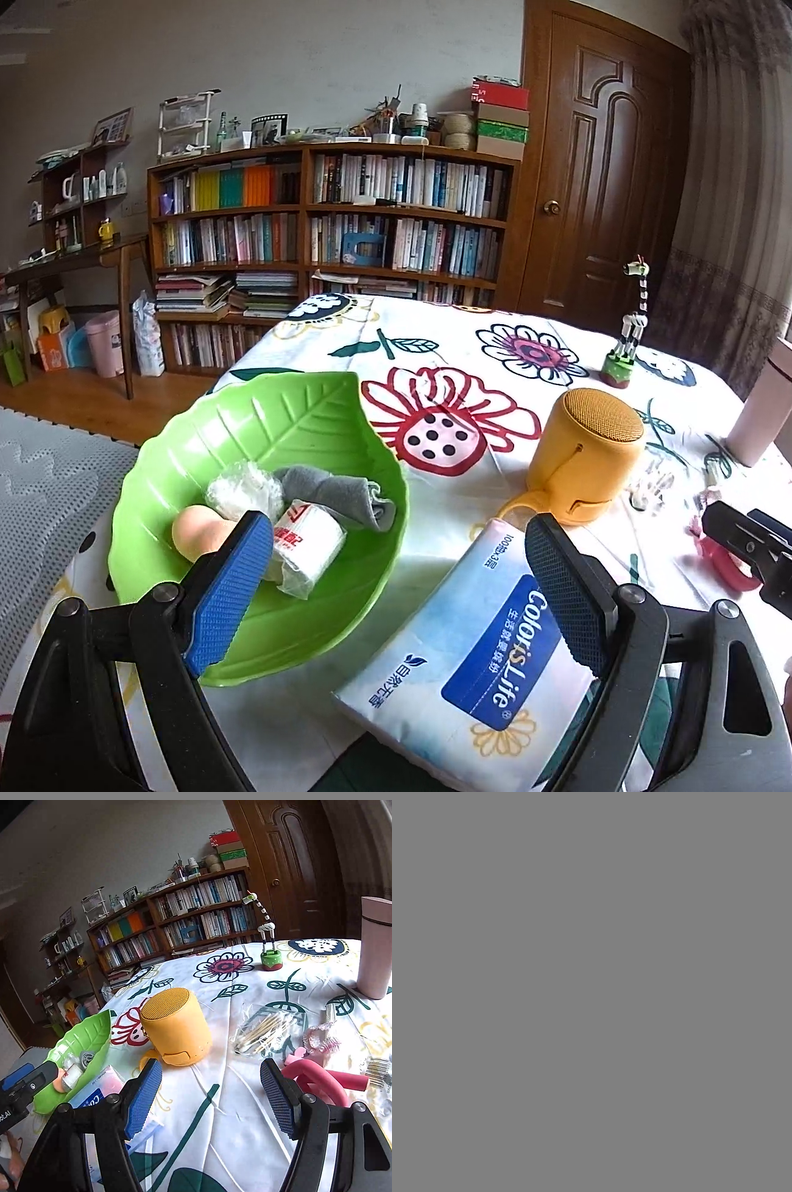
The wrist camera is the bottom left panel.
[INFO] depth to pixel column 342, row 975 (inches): 10
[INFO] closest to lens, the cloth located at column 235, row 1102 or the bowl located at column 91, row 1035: cloth
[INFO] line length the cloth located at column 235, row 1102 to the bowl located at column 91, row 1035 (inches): 13
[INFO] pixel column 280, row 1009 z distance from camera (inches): 10
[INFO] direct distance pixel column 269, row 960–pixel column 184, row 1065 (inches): 10
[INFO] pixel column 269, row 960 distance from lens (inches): 14
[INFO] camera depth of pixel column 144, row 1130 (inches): 6
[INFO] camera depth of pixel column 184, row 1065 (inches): 9
